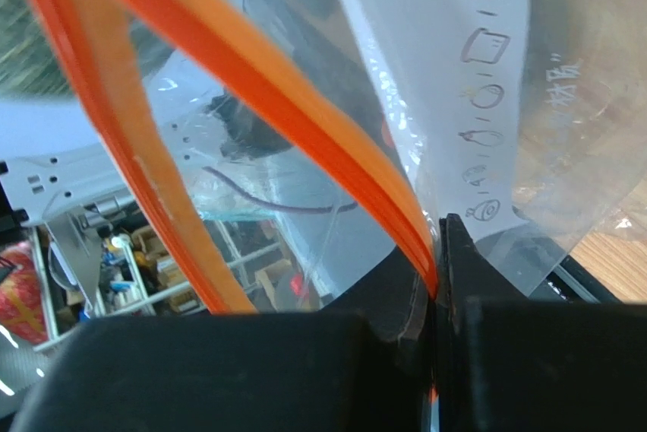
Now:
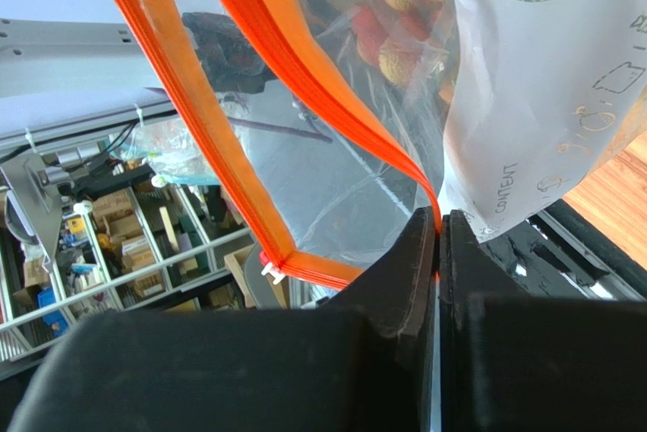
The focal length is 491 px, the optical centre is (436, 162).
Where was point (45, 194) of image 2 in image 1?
[86, 237]
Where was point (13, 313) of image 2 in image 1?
[57, 331]
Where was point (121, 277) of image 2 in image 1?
[157, 294]
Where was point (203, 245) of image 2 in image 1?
[235, 260]
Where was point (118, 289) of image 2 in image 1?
[154, 305]
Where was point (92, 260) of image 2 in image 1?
[129, 277]
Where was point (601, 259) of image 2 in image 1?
hidden
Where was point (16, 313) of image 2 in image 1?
[60, 331]
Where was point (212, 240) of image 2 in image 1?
[243, 256]
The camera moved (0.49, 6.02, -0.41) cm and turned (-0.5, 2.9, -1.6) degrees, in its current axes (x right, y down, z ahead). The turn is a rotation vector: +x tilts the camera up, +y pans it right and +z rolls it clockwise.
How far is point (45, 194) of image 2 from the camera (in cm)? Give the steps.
In image 1: (86, 237)
Lens distortion: small
With the camera's turn undone = (86, 237) rotated by (0.5, -2.9, 1.6) degrees = (46, 225)
Shift in y = 225 - 194 = 31 px
Pixels from centre = 225 - 162 = 63 px
Depth = (focal length * move down - pixels from centre * move ahead) / shift = (491 * 6.02 - 63 * (-0.41)) / 31 = (2955.82 - (-25.83)) / 31 = 2981.65 / 31 = 96.2 cm
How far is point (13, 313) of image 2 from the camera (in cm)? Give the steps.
In image 1: (57, 331)
Lens distortion: small
With the camera's turn undone = (57, 331) rotated by (0.5, -2.9, 1.6) degrees = (12, 322)
Shift in y = 322 - 313 = 9 px, too small to triangulate
Depth ~ 375.1 cm
